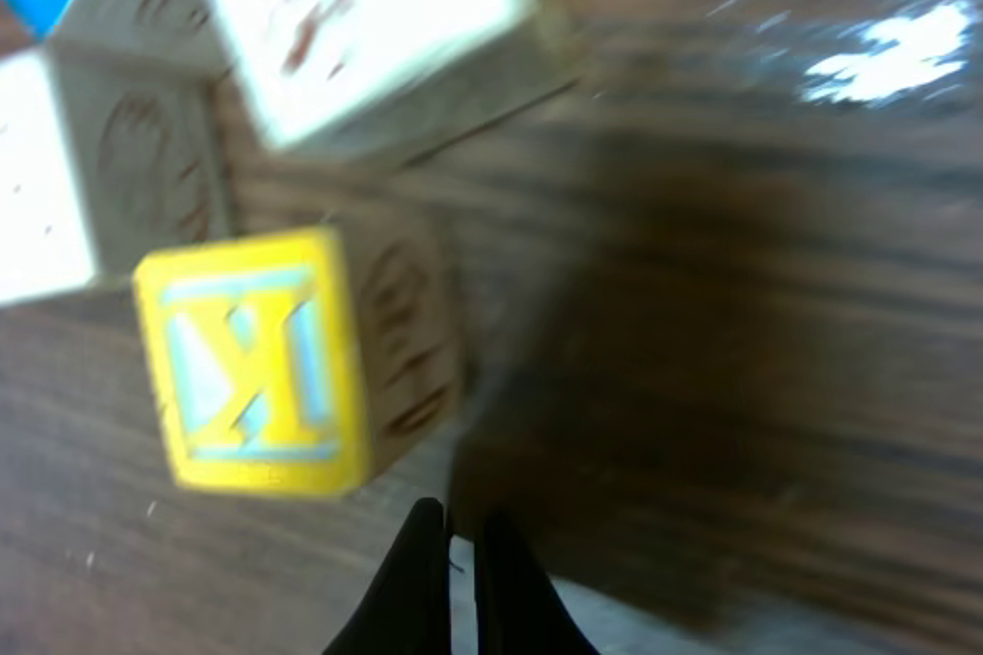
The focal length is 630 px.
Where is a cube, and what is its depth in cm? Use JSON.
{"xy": [64, 139], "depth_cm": 8.1}
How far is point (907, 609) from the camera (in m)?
0.082
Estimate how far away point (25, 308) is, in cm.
12.9
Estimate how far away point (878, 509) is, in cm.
8.2
